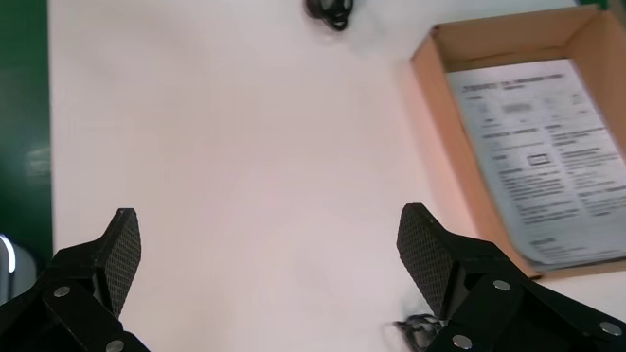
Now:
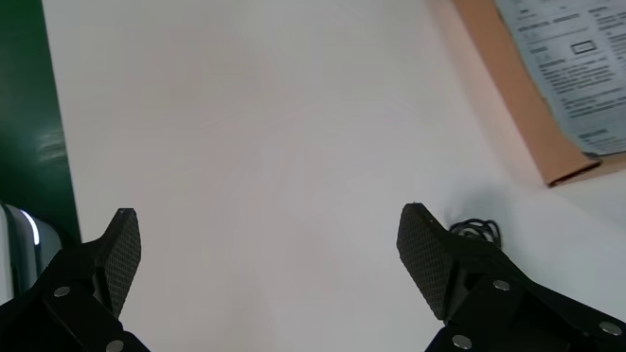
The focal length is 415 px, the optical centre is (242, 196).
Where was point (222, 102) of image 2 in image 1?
[206, 174]
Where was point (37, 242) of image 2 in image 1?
[12, 270]
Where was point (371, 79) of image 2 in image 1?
[347, 166]
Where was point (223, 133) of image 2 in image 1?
[204, 204]
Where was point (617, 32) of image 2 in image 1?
[568, 149]
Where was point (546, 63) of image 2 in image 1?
[505, 171]
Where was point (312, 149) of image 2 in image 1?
[285, 228]
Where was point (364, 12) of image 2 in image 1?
[346, 104]
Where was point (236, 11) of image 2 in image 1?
[229, 89]
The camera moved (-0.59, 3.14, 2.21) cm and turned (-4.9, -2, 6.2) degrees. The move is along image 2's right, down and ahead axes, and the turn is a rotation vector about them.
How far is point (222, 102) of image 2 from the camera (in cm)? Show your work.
Match in image 1: (206, 174)
Lens distortion: small
With the camera's turn undone = (206, 174) rotated by (4.9, 2, -6.2) degrees = (216, 142)
Parallax in y = 142 - 102 = 40 px
Pixels from centre = 142 - 196 = -54 px
Depth = (focal length * move down - pixels from centre * move ahead) / parallax = (415 * 3.14 - (-54) * 2.21) / 40 = (1303.1 - (-119.34)) / 40 = 1422.44 / 40 = 35.6 cm
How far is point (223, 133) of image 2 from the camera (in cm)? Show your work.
Match in image 1: (204, 204)
Lens distortion: small
With the camera's turn undone = (204, 204) rotated by (4.9, 2, -6.2) degrees = (218, 172)
Parallax in y = 172 - 133 = 39 px
Pixels from centre = 172 - 196 = -24 px
Depth = (focal length * move down - pixels from centre * move ahead) / parallax = (415 * 3.14 - (-24) * 2.21) / 39 = (1303.1 - (-53.04)) / 39 = 1356.14 / 39 = 34.8 cm
